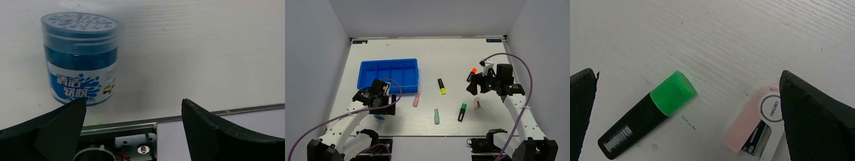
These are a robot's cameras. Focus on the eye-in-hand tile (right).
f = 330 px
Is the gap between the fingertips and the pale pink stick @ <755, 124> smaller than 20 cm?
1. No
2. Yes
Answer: 2
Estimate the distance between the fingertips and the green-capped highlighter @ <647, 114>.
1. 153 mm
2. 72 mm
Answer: 1
